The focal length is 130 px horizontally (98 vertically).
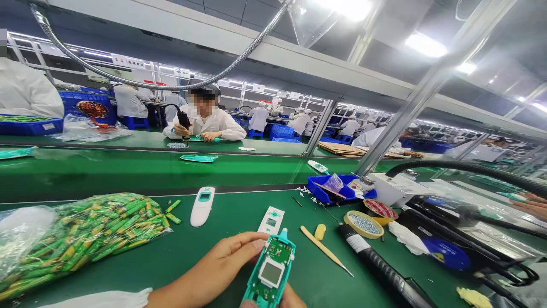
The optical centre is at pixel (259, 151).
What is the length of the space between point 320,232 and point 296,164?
0.586 metres

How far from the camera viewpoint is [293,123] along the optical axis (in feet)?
12.171

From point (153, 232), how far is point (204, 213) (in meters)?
0.095

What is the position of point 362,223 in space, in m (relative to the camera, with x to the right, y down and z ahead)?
(0.284, 0.261, 0.363)

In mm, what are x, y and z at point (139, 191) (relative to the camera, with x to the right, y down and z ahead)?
(-706, 302, 769)

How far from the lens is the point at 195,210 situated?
31.4 centimetres

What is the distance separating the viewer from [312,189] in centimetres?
46.6

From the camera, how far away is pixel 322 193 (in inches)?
15.98

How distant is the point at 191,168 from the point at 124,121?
328.0 centimetres

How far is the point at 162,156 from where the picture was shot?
811mm

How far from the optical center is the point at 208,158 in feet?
1.888

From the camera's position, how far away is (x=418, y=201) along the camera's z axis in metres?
0.374

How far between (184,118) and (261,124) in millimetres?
2908

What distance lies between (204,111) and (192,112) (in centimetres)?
11.8

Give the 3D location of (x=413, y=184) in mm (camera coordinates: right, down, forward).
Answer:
(552, 154, 474)

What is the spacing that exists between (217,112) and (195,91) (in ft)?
0.708

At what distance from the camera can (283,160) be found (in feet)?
2.677

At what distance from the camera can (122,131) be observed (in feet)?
2.450
